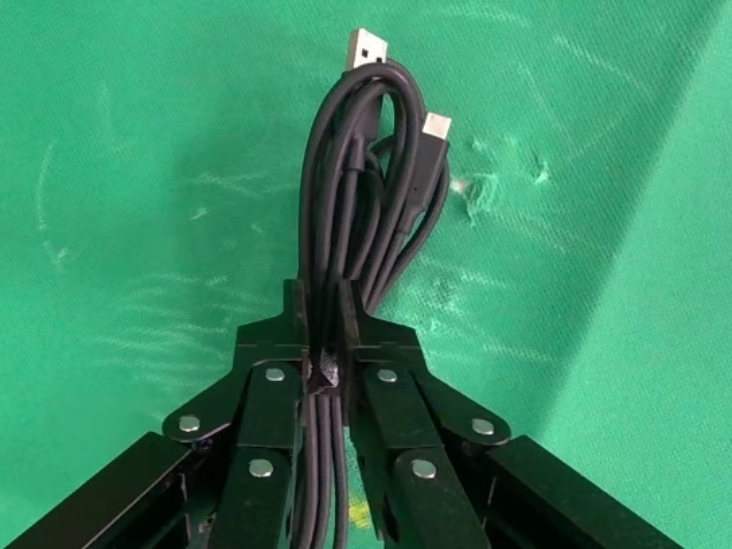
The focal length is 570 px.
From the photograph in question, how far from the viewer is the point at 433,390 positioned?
0.118 meters

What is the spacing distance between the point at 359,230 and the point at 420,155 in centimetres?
2.4

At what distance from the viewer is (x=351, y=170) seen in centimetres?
14.4

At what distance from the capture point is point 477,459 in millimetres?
102

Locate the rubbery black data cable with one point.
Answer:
(365, 202)

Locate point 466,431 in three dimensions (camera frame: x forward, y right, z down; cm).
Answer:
(10.6, 1.7, 2.8)

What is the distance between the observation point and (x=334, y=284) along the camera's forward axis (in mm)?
153

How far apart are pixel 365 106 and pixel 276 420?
0.078 m

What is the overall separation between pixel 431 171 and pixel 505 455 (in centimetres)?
7.3

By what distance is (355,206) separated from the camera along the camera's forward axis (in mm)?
149

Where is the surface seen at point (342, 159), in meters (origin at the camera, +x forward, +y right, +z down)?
(0.142, -0.006, -0.028)

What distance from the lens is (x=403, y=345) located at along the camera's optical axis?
5.33 inches

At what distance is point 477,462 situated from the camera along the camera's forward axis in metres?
0.102

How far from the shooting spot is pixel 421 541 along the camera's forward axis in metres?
0.078

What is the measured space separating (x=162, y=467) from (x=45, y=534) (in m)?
0.019
